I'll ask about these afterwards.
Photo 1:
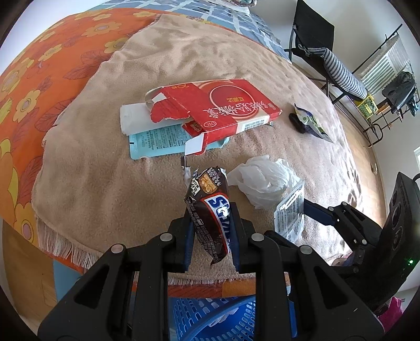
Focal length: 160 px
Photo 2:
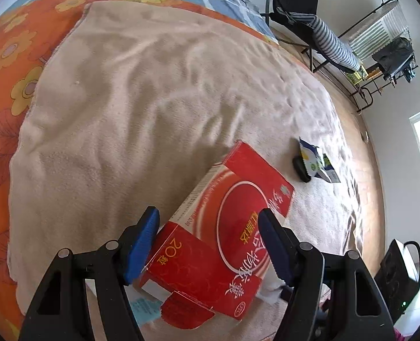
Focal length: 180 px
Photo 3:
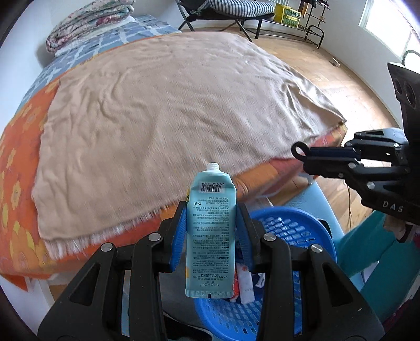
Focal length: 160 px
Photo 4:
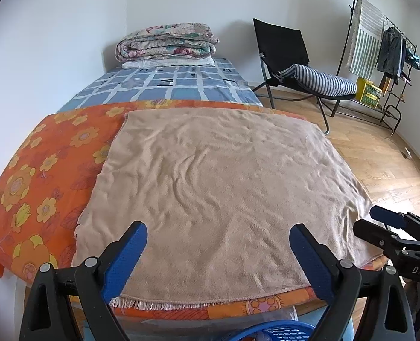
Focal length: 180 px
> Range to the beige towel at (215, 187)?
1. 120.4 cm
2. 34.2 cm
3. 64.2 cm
2
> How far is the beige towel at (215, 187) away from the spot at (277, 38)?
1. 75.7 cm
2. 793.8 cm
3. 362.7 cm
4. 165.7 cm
4
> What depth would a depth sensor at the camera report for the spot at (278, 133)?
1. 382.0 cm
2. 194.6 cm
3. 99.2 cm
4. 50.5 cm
4
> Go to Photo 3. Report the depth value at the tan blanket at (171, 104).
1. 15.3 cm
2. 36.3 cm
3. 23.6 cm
3
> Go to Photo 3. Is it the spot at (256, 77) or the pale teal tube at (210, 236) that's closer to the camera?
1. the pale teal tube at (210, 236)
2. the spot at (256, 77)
1
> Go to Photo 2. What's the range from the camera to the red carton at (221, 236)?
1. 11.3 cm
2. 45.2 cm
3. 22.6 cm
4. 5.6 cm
1
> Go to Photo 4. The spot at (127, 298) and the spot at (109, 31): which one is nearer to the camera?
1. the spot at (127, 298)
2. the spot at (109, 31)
1
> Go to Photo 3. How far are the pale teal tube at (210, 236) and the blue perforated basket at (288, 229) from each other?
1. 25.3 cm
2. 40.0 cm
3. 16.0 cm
1
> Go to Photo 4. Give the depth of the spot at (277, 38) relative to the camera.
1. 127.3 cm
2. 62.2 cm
1
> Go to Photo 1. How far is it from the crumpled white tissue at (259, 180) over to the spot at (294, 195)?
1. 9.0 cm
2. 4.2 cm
2
